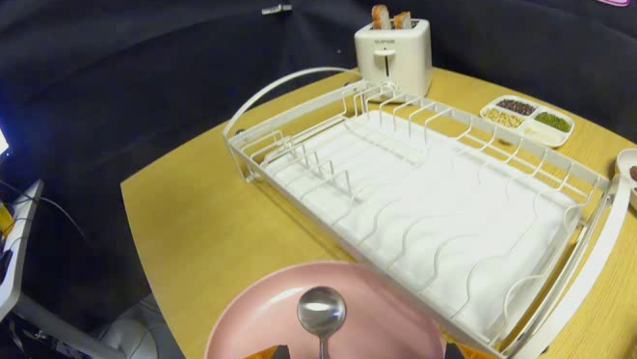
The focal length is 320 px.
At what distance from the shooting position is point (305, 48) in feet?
3.47

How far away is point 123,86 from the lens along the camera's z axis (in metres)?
0.78

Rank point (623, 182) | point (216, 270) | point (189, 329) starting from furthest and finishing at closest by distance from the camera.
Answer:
point (216, 270) > point (189, 329) > point (623, 182)

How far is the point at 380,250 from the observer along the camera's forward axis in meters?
0.30

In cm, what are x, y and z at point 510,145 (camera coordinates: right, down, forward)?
(28.4, -7.1, 41.4)

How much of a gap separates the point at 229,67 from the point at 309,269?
91.4 centimetres

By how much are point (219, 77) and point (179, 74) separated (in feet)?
0.45

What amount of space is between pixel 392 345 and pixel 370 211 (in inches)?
6.82

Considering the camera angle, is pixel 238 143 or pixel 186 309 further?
pixel 238 143

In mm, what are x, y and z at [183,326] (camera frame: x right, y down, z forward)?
(-145, 161, 269)

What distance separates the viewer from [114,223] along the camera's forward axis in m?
0.94

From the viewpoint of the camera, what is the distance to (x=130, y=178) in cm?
55.4

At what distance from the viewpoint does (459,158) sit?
39.0cm

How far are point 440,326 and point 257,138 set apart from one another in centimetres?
33.7

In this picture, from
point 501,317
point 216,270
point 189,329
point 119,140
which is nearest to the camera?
point 501,317

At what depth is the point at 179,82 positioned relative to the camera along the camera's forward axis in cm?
88.5

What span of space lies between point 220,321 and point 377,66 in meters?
0.50

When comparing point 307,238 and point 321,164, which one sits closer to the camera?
point 307,238

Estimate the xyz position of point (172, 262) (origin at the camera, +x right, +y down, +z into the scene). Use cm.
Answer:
(-18.4, 10.7, 35.0)

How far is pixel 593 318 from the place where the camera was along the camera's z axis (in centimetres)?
17.8

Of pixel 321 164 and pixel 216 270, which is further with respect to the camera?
pixel 321 164

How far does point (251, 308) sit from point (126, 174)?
887 millimetres

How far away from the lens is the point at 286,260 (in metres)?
0.32
